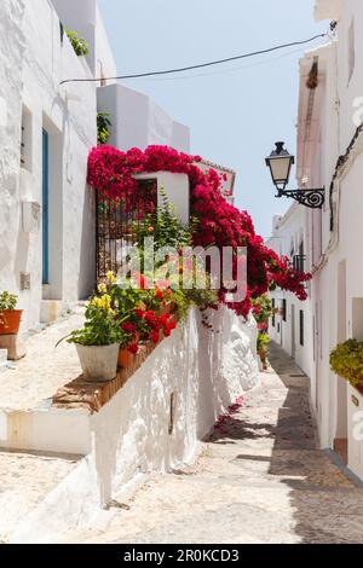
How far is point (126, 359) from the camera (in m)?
4.555
